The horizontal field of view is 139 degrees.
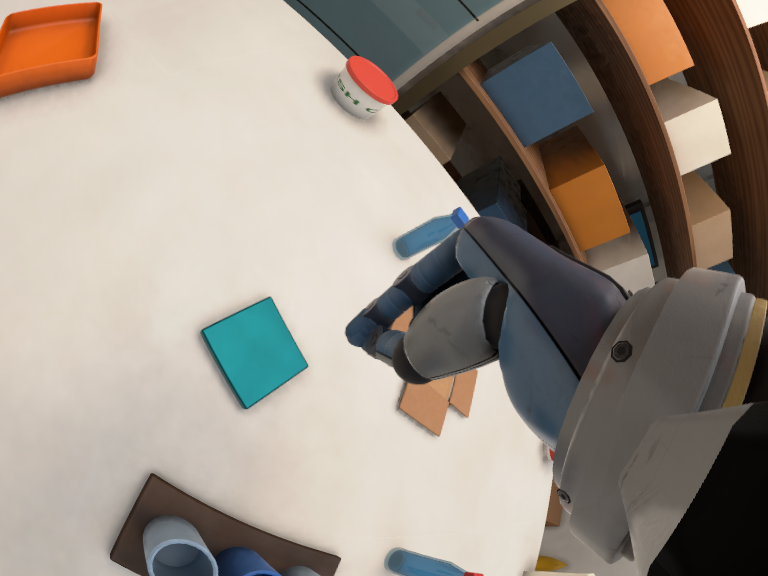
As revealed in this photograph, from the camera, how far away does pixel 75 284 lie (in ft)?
0.491

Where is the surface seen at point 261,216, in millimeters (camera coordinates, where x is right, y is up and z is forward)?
(-119, 69, 286)

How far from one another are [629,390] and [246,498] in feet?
0.848

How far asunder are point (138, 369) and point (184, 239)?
11.1 centimetres

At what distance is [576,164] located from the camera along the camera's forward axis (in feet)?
3.295

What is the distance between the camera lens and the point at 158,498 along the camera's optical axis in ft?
0.460

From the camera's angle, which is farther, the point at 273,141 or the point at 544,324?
the point at 273,141

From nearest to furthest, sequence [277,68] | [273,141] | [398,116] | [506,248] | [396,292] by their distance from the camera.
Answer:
[506,248] → [396,292] → [273,141] → [277,68] → [398,116]

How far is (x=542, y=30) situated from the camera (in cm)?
114.6

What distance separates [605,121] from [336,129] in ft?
5.949

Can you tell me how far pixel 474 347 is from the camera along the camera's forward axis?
0.081 meters

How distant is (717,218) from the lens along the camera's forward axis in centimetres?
74.2

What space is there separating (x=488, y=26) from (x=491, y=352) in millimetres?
1179

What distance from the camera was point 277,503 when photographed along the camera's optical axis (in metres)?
0.206

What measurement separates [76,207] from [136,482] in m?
0.209

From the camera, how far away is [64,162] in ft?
0.494

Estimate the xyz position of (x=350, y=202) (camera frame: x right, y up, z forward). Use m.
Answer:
(-0.042, 0.106, 0.382)

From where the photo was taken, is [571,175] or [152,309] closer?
[152,309]

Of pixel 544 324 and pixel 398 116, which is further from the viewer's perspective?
pixel 398 116

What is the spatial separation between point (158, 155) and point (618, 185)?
2245mm

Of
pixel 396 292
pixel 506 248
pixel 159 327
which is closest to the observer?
pixel 506 248

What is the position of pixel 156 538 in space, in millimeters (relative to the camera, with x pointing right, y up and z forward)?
(-132, -145, 107)

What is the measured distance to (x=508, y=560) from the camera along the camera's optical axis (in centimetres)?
38.2
